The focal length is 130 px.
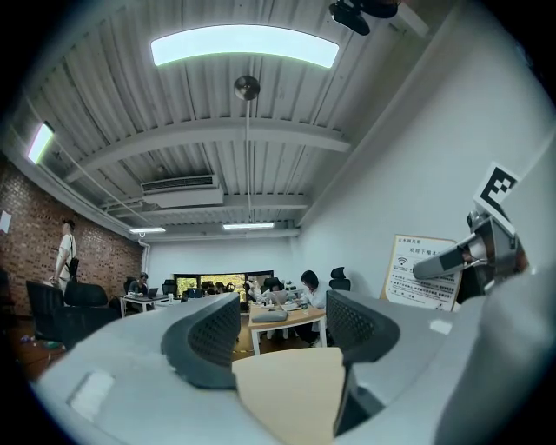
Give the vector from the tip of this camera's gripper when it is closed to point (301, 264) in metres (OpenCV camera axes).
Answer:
(0.571, 1.024, 3.627)

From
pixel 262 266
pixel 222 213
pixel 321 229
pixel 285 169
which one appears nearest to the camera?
pixel 285 169

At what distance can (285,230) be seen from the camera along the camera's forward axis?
147.03 inches

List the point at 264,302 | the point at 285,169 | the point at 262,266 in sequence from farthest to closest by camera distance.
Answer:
1. the point at 262,266
2. the point at 285,169
3. the point at 264,302

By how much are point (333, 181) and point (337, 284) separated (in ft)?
5.21

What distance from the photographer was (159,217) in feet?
9.56

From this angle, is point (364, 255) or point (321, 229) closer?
point (364, 255)

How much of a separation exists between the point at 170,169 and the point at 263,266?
344.4 cm

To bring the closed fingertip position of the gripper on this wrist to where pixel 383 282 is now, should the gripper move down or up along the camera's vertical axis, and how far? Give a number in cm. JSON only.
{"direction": "down", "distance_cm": 56.9}

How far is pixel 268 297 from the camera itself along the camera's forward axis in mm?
1775

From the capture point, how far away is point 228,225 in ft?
8.92

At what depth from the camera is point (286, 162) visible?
200.2 cm

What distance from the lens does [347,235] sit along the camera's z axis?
6.146ft

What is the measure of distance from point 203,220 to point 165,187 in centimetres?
204.4

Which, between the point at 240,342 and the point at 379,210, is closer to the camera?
the point at 379,210

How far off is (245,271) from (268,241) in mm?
1201

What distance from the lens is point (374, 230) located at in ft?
4.49

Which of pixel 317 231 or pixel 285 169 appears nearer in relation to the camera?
pixel 285 169

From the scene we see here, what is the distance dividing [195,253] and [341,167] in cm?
441.8

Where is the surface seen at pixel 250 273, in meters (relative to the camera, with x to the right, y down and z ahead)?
(-0.989, 1.434, 3.950)

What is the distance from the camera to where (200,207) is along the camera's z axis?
242.2 centimetres

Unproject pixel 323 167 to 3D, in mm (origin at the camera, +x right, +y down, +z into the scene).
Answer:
(724, -1058, 2114)

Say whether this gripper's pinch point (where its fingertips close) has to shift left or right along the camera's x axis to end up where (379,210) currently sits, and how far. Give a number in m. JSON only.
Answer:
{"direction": "right", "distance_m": 1.096}

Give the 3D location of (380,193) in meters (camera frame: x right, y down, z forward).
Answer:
(1.105, -0.390, 1.256)

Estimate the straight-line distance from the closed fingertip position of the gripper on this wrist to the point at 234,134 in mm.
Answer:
1551

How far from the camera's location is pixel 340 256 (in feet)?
6.63

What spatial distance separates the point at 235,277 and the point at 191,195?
2.84 metres
